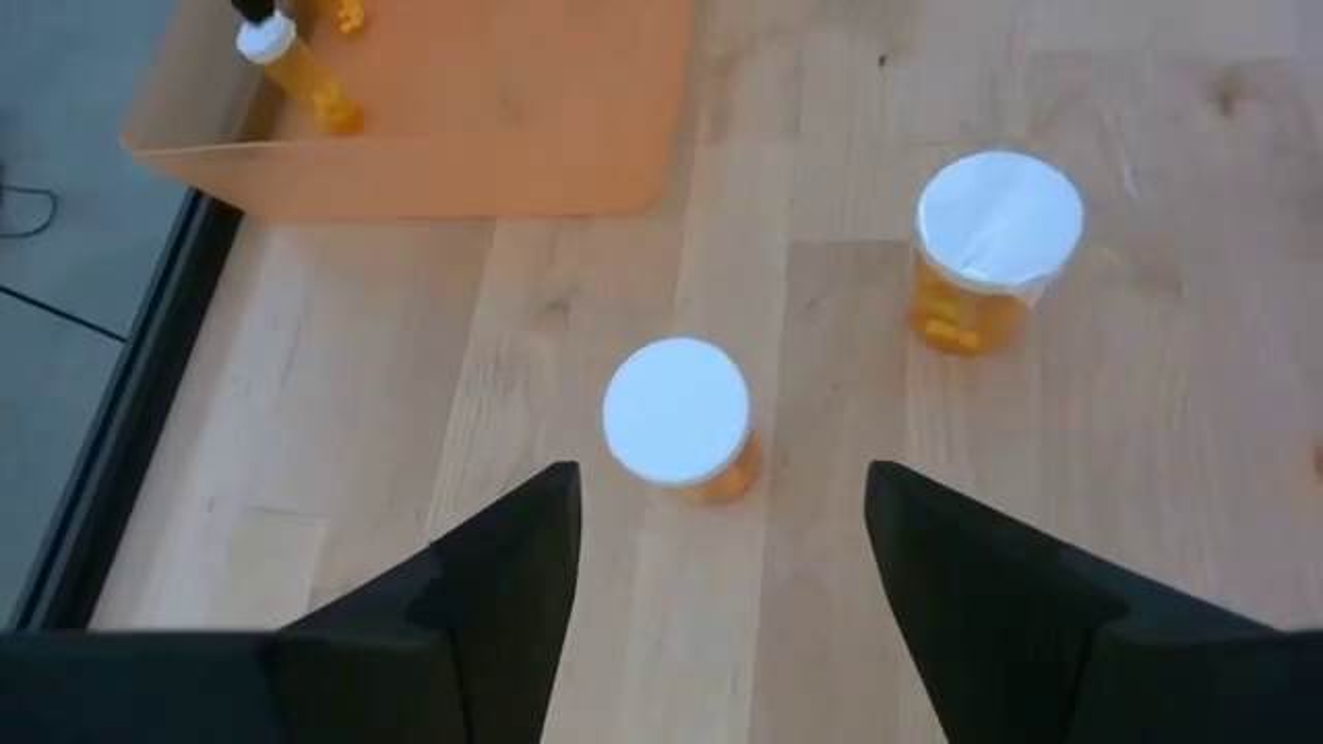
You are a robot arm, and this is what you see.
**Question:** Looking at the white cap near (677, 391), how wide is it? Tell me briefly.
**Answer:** Close to 4.3 cm.

